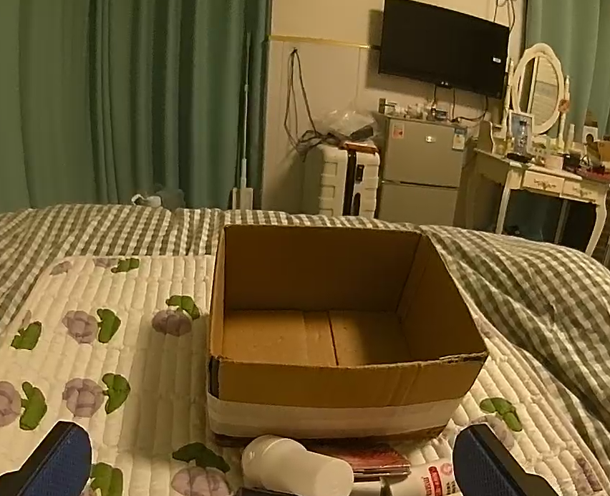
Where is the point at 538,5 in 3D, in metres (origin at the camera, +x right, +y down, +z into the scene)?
(1.351, -1.431, 2.001)

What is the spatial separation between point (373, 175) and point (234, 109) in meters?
0.83

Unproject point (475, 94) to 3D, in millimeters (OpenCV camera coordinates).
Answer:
(949, -869, 2218)

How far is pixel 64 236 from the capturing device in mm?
583

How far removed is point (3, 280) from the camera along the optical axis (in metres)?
0.45

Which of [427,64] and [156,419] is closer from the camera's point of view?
[156,419]

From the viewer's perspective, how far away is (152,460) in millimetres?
299

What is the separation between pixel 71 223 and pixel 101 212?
0.183 feet

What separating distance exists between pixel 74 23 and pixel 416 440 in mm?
2200

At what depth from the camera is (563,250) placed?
55.0cm

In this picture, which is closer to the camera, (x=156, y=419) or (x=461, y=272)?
(x=156, y=419)

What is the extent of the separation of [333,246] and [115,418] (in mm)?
270

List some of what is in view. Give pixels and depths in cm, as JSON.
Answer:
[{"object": "empty cardboard box", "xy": [339, 378], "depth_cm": 29.3}, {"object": "white bottle", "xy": [295, 469], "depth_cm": 26.4}]

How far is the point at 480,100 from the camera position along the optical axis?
223.1 centimetres

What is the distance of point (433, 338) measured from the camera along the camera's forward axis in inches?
16.34

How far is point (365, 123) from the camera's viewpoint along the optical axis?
189.7cm

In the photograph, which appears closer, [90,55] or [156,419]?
[156,419]

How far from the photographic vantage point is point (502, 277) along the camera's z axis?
561 millimetres
